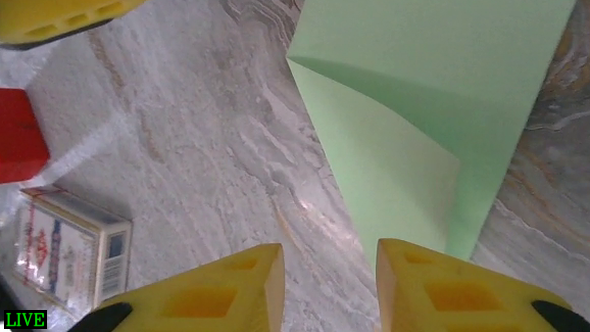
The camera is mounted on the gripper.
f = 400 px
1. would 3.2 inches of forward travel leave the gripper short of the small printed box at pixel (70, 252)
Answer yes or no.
yes
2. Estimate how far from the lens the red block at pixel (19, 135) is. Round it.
10 inches
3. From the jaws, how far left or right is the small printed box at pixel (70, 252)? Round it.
left: 6 inches
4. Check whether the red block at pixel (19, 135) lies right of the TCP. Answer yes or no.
no
